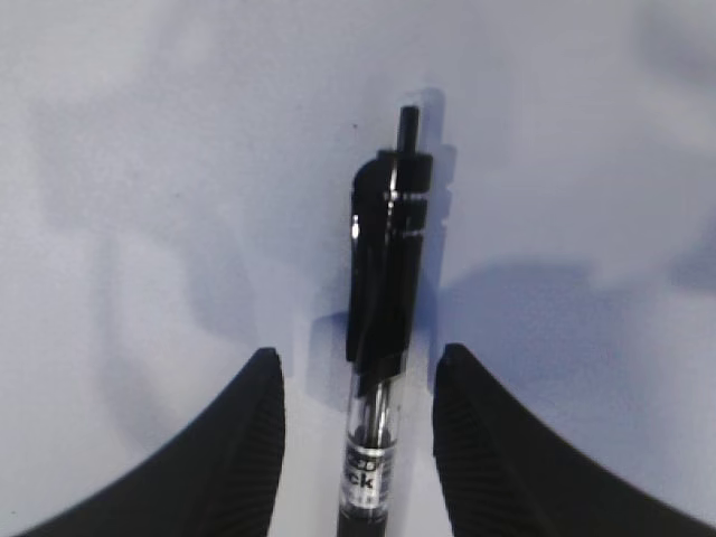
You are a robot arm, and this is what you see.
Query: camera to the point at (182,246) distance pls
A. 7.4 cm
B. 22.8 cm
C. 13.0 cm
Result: C
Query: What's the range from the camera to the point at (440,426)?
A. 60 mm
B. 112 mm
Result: B
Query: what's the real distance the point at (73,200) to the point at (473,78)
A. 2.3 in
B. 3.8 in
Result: B
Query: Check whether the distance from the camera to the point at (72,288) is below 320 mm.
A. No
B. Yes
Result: B
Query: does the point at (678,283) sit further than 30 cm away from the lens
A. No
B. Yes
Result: A
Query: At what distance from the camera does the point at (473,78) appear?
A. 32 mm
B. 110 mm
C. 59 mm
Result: B
